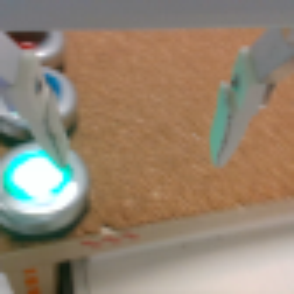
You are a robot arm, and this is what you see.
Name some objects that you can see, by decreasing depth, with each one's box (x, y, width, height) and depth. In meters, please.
silver round push light: [7, 32, 56, 34]; 0.335 m
silver round push light: [0, 66, 77, 74]; 0.281 m
silver round push light: [0, 144, 88, 94]; 0.244 m

